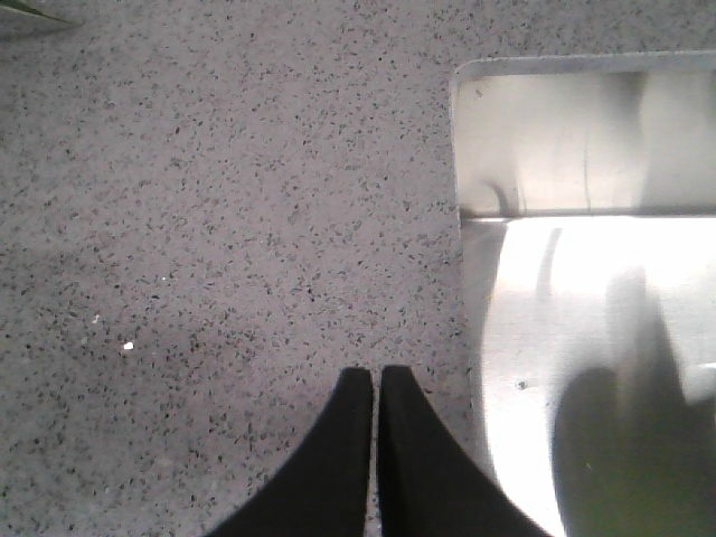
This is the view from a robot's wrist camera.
What's the 3D distance pixel (307, 421) to pixel (578, 476)? In inches, please. Number only.
Answer: 4.8
How far is pixel (234, 52) to pixel (425, 197)? In inches, please. Number only.
Answer: 5.4
Which sits further from the lens, pixel (578, 476) or pixel (234, 52)?
Answer: pixel (234, 52)
I'd like the distance from the camera to pixel (307, 421). In inches, please. Number only.
Answer: 9.6
What's the camera's distance to pixel (24, 295)? In inches, please. Number only.
Answer: 10.6
How far off is pixel (587, 402) from whoever took this picture? In inches, please. Number only.
Answer: 10.3
